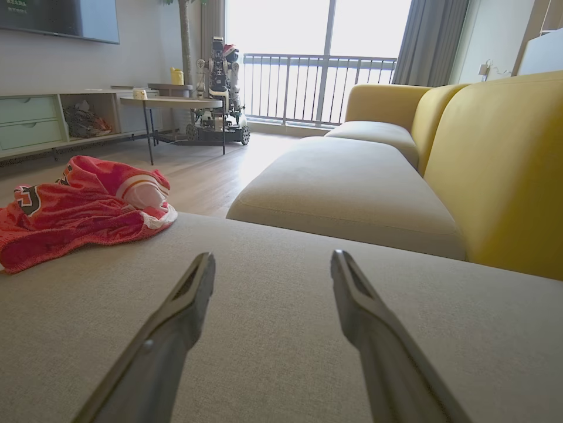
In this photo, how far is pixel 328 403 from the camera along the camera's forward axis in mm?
207

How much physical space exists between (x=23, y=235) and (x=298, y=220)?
49.5cm

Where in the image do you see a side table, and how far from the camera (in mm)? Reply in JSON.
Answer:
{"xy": [168, 103], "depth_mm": 2205}

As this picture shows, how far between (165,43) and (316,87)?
1.887m

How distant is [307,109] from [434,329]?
4058 mm

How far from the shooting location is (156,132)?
9.854 ft

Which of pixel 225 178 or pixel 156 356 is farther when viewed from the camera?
pixel 225 178

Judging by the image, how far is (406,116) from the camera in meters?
2.639

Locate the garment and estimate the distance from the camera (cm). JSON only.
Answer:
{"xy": [62, 214], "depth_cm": 36.9}

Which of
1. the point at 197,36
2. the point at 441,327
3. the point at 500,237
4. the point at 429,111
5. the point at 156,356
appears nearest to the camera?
the point at 156,356

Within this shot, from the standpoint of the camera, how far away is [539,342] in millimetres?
277

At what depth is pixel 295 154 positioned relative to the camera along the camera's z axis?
1158 mm

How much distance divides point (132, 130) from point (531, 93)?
2803mm

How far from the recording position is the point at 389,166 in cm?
108.0

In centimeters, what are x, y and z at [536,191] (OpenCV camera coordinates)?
(44.9, -3.5, 52.1)

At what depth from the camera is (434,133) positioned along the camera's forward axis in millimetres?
1625

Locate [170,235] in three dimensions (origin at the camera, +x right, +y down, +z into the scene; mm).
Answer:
(-169, 36, 431)

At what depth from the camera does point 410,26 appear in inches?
127.73

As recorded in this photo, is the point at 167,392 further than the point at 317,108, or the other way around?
the point at 317,108
